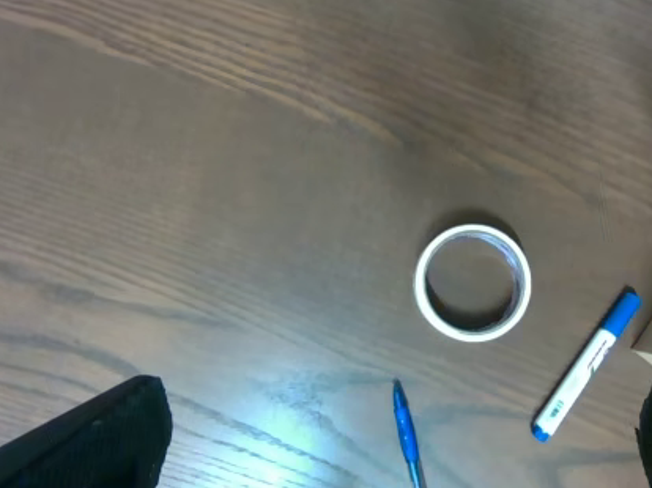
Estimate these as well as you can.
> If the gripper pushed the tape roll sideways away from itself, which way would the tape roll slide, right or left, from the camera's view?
right
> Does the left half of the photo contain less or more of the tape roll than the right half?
less
